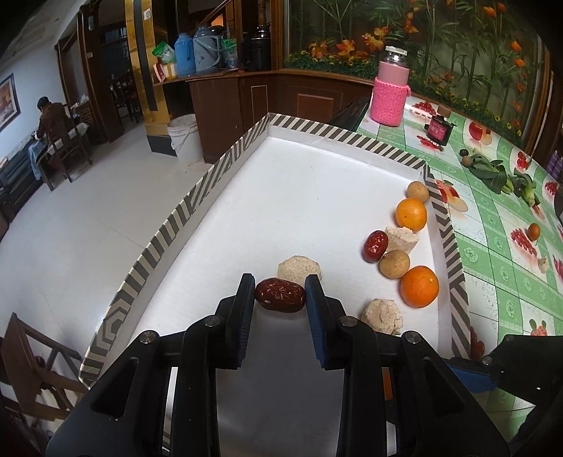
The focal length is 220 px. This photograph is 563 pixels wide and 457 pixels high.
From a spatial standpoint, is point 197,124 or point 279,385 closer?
point 279,385

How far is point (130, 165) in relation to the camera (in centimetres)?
177.8

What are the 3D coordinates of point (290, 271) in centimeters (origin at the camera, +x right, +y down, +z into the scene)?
(0.7, 2.6, 13.8)

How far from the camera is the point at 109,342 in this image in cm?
8.6

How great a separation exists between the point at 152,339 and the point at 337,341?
0.230 feet

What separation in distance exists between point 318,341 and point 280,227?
117mm

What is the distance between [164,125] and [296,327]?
2037mm

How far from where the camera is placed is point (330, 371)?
11.3 cm

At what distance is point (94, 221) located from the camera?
1.25 m

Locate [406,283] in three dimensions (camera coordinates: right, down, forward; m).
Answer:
(0.095, 0.040, 0.138)

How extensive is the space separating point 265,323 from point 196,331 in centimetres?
7.0

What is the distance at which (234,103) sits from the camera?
1.19 meters

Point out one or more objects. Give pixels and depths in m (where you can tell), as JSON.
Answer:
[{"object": "pink-sleeved bottle", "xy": [390, 88], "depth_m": 0.335}, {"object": "green flowered tablecloth", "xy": [499, 246]}, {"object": "wrinkled red date", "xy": [280, 294], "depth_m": 0.116}, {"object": "pale round cake", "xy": [299, 269], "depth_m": 0.139}, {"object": "loose small fruit", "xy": [533, 231]}, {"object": "white tray", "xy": [299, 183], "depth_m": 0.224}]

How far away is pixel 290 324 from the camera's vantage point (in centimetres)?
13.3

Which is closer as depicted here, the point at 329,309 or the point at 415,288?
the point at 329,309

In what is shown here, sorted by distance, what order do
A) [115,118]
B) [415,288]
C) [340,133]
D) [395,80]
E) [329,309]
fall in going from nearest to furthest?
[329,309]
[415,288]
[340,133]
[395,80]
[115,118]

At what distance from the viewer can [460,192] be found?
0.830ft

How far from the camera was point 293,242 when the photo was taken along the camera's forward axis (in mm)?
176
